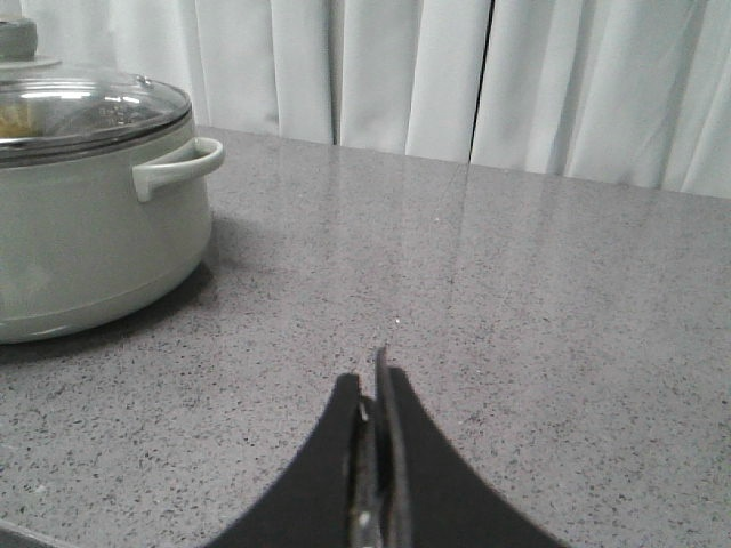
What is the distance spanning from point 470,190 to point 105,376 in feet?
1.548

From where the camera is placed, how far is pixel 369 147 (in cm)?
82.4

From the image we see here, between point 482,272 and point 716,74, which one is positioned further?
point 716,74

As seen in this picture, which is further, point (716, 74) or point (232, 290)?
point (716, 74)

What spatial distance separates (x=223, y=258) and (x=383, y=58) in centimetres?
40.3

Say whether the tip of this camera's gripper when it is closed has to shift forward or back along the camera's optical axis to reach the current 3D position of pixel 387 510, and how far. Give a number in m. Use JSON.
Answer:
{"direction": "back", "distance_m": 0.027}

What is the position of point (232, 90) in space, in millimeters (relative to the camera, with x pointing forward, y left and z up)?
(846, 194, 255)

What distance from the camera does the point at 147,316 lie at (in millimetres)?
427

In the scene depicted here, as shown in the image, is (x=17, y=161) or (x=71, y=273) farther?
(x=71, y=273)

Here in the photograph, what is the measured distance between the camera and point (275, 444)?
32.3 cm

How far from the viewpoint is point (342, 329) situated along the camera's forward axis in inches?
16.72

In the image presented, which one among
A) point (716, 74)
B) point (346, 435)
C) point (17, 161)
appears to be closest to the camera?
point (346, 435)

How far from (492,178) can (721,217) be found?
0.261 meters

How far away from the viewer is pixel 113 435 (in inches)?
12.77

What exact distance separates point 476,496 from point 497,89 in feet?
2.385

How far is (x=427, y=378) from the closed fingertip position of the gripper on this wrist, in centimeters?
27.0

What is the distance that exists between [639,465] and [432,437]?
0.956 feet

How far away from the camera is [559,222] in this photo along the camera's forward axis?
2.033 feet

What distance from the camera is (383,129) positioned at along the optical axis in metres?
0.809

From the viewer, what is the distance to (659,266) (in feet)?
1.764

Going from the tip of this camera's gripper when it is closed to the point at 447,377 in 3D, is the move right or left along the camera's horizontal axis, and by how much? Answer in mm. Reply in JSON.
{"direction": "right", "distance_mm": 55}

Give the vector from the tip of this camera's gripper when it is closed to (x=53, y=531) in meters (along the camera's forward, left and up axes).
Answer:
(0.154, 0.151, -0.097)

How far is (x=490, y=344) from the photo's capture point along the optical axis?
417mm

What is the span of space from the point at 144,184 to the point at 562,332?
32.0cm

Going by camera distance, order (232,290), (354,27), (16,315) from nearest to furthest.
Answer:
(16,315) → (232,290) → (354,27)

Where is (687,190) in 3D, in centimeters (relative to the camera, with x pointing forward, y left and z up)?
(71.8, -41.1, 9.0)

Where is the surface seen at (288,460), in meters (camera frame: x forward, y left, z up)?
(0.314, 0.041, -0.111)
